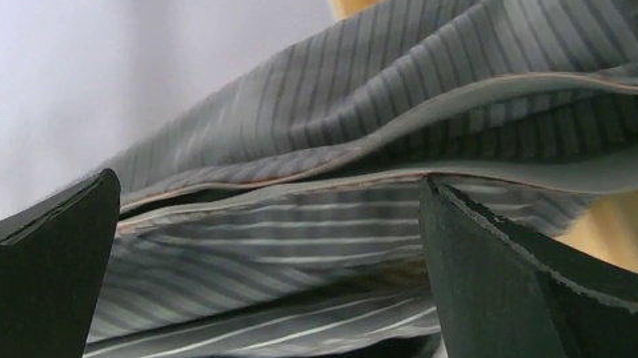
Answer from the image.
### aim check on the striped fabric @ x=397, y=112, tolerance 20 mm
nope

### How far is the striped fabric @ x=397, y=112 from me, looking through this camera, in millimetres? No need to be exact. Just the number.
182

